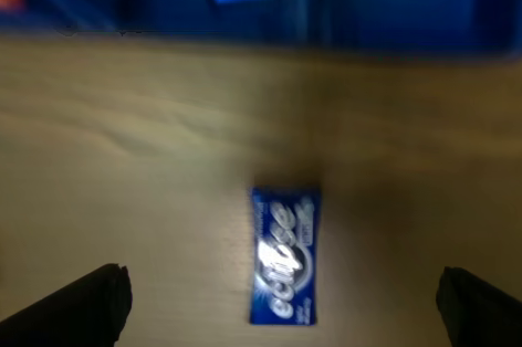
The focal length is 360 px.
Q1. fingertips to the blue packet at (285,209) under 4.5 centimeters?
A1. no

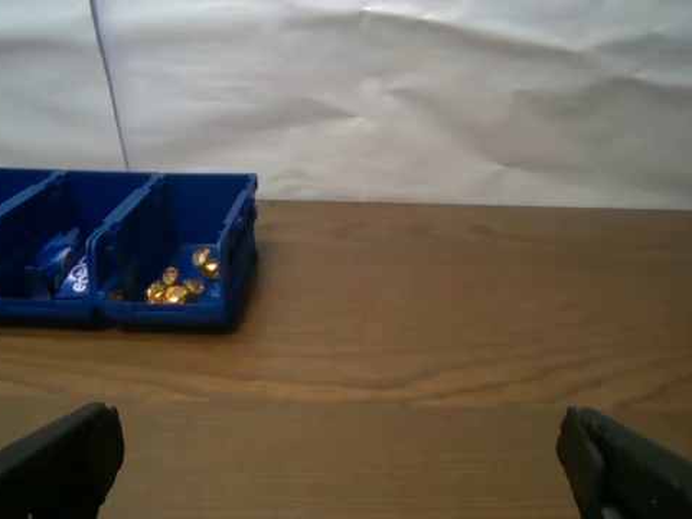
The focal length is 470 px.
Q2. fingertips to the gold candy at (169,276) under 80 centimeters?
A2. yes

